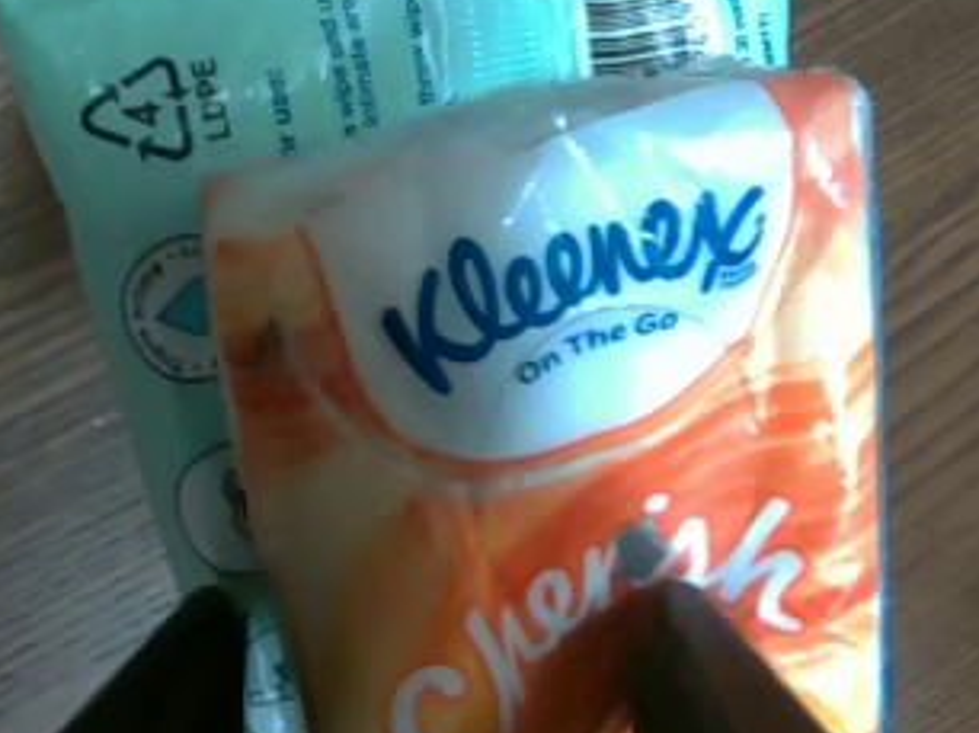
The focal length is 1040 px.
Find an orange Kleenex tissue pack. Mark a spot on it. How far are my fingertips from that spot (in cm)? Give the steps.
Where the fingertips would meet: pixel (415, 642), depth ≈ 9.5 cm
Orange Kleenex tissue pack: pixel (545, 289), depth ≈ 7.4 cm
Forward = object depth − fingertip depth = 7.4 − 9.5 = -2.1 cm
Right of the fingertips ≈ 1.0 cm
Down from the fingertips ≈ -3.3 cm
Straight-line distance = √(forward² + right² + down²) = √((-2.1)² + 1.0² + (-3.3)²) = 4.0 cm
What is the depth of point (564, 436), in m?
0.076
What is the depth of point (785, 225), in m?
0.081
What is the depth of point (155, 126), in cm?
8.4
